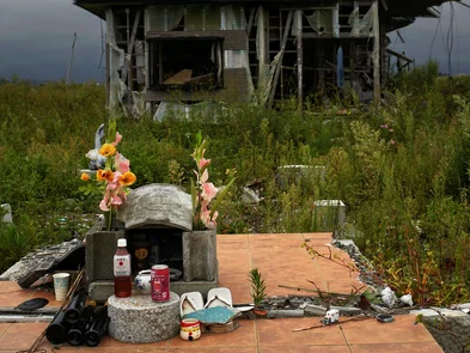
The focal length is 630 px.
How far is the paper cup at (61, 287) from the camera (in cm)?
486.7
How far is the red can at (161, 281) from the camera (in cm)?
427.7
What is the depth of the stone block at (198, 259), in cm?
477.7
